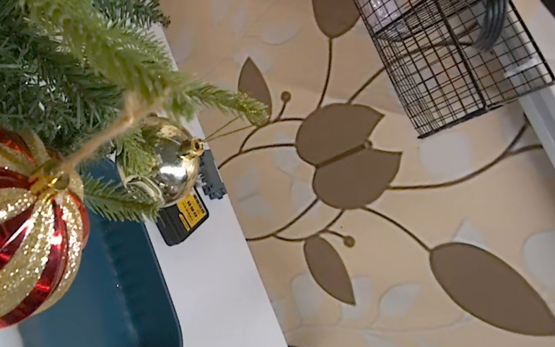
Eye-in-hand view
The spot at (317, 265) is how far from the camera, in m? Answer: 0.845 m
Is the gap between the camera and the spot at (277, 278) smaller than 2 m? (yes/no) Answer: Yes
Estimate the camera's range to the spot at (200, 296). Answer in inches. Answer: 26.4 in
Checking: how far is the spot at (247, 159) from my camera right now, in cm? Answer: 87.0 cm
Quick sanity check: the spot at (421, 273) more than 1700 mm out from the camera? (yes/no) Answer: No
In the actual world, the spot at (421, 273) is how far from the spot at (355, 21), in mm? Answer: 350 mm
